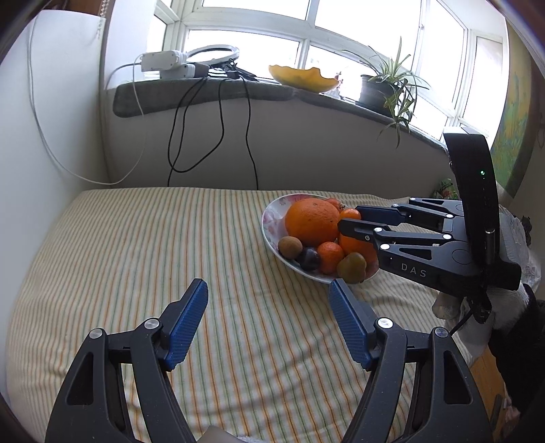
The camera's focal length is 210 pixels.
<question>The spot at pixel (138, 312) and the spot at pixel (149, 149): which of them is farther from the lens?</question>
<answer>The spot at pixel (149, 149).</answer>
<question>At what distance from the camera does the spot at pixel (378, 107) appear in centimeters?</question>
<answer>~48.4 cm.</answer>
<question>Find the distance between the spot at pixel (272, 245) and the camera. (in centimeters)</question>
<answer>~24.2 cm.</answer>
